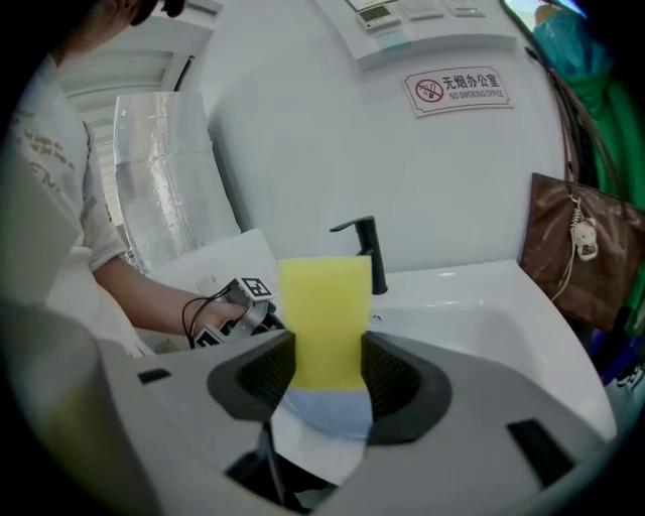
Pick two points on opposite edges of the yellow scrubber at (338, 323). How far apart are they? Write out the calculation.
Physical span ≈ 5.7 cm
Edges: (286, 325), (367, 323)
Apparent span = √((367 − 286)² + (325 − 323)²) = 81 px
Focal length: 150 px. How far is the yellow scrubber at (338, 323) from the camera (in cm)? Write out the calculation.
Depth = focal length × physical span ÷ apparent span = 150 × 5.7 ÷ 81 = 10.6 cm
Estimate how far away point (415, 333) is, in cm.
28.1
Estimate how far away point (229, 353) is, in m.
0.06
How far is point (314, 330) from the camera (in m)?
0.10
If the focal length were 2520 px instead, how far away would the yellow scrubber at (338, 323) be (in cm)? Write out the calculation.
Depth = focal length × physical span ÷ apparent span = 2520 × 5.7 ÷ 81 = 177.3 cm
